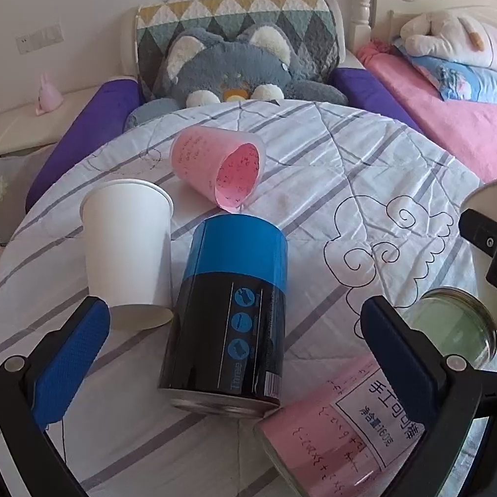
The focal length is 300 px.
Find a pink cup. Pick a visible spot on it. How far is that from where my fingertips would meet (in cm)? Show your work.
Where the fingertips would meet: at (232, 290), depth ≈ 13.1 cm
Pink cup: at (222, 168), depth ≈ 24.8 cm
Forward = object depth - fingertip depth = 24.8 - 13.1 = 11.7 cm
Right of the fingertips ≈ -0.9 cm
Down from the fingertips ≈ -7.0 cm
Straight-line distance = √(forward² + right² + down²) = √(11.7² + (-0.9)² + (-7.0)²) = 13.7 cm
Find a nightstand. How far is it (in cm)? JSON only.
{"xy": [8, 132], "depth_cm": 97.6}
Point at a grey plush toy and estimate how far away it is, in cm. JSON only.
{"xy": [229, 69], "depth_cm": 76.7}
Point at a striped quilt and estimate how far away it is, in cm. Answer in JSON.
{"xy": [338, 162], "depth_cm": 30.0}
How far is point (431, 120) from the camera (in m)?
0.628
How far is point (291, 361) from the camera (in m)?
0.172
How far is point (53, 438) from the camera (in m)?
0.131
